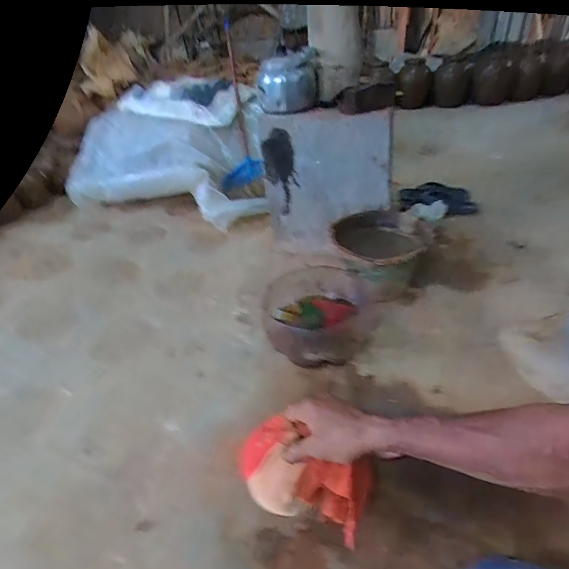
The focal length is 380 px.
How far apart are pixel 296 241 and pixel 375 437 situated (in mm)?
838

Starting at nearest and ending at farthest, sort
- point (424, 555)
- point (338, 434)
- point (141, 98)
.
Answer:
point (338, 434)
point (424, 555)
point (141, 98)

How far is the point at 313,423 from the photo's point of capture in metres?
0.480

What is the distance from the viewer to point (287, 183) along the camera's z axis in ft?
3.537

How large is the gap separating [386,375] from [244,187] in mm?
1009

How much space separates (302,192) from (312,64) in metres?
0.345

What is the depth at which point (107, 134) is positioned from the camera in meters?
1.671

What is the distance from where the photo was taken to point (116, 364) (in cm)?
87.3

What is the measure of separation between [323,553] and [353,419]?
8.74 inches

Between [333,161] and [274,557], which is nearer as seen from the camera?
[274,557]

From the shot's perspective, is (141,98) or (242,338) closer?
(242,338)

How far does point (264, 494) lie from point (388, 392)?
1.071 ft

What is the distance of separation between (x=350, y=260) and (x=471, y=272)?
1.301 ft

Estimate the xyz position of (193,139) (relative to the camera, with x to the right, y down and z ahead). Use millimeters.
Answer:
(-372, -597, 1555)

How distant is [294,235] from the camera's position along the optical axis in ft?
3.901

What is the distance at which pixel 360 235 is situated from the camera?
1051 mm

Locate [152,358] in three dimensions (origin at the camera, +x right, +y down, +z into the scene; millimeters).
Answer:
(-306, 173, 879)

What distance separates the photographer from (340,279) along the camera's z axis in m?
0.910

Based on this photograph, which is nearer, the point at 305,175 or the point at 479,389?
the point at 479,389

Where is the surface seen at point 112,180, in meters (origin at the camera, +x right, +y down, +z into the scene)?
(-0.660, -0.400, 1.450)

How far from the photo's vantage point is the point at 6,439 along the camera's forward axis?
755 millimetres

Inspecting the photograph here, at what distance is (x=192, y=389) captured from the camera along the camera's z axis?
0.802 meters

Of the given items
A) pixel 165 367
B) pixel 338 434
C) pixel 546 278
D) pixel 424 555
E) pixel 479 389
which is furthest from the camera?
pixel 546 278
